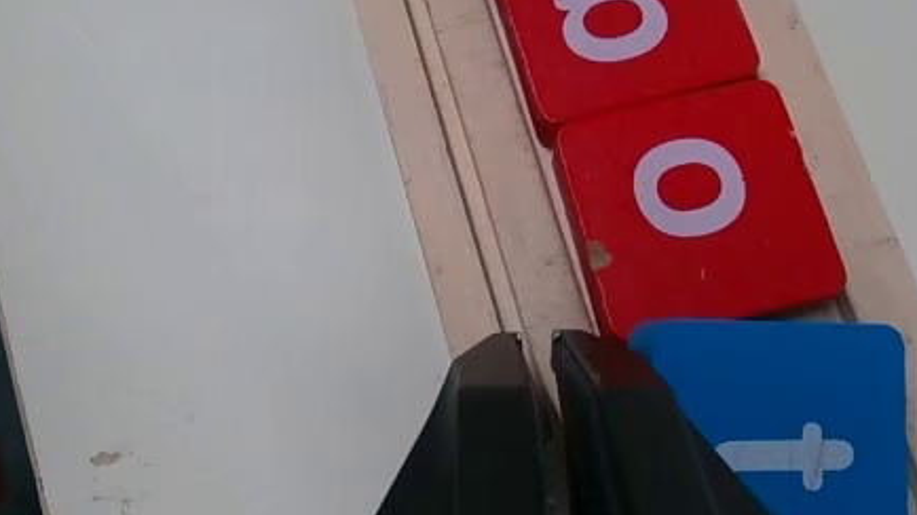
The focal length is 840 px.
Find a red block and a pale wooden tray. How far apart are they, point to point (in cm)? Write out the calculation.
Red block: pixel (698, 218), depth: about 10.8 cm
Pale wooden tray: pixel (499, 252), depth: about 11.8 cm
Offset across the image: about 2.5 cm
Depth offset = 11.8 - 10.8 = 1.0 cm
Distance = sqrt(offset across the image^2 + depth offset^2) = sqrt(2.5^2 + 1.0^2) = 2.7 cm
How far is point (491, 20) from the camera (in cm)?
12.5
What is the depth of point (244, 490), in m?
0.126
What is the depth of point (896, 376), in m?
0.100
